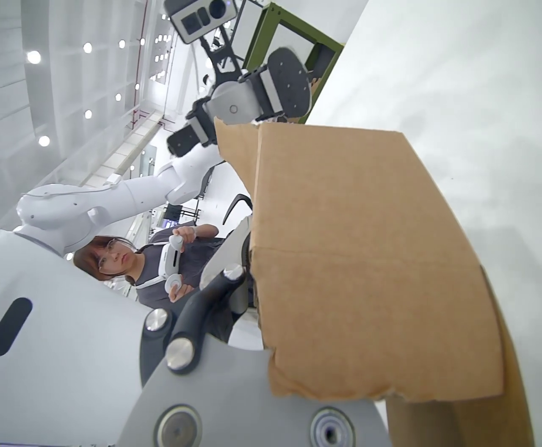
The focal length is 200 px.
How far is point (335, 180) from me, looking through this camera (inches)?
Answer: 3.3 in
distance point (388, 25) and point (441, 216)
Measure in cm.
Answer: 48.6 cm
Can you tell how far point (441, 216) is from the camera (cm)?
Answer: 7.1 cm
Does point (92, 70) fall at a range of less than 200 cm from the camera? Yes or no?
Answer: no
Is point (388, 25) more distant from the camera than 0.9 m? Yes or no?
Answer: no
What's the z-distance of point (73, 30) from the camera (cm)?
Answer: 357.0 cm
